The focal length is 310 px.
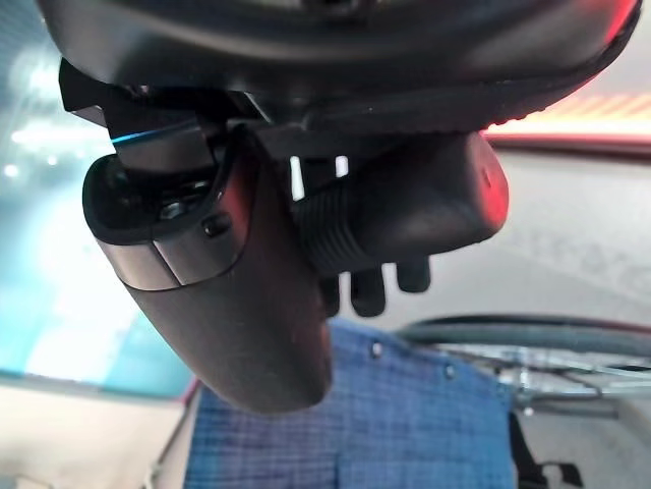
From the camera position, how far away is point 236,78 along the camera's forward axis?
0.167 feet

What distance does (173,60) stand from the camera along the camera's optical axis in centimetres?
4.8

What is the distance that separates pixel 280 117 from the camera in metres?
0.060

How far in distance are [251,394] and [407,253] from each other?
0.212 ft

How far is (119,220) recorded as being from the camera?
6.4 cm

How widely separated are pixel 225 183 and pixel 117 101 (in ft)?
0.090

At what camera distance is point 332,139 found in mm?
80

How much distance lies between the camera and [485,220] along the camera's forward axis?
0.246 ft

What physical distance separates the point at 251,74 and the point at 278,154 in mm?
40

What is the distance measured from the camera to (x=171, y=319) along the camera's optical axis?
0.247 ft

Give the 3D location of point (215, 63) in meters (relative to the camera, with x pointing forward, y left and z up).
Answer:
(0.048, 0.017, 0.030)

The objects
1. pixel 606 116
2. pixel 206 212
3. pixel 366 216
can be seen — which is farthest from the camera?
pixel 606 116

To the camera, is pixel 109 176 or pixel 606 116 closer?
pixel 109 176

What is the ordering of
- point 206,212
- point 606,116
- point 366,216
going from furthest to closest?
point 606,116, point 366,216, point 206,212

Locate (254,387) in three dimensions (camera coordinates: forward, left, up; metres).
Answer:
(0.093, 0.021, -0.041)

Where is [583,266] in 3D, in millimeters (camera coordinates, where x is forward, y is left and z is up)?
(723, -610, -33)

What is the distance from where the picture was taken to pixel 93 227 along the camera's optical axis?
64 millimetres

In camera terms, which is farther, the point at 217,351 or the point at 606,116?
the point at 606,116

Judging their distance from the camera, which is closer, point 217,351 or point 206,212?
point 206,212

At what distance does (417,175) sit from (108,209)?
7.1cm

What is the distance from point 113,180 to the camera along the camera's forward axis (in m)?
0.069
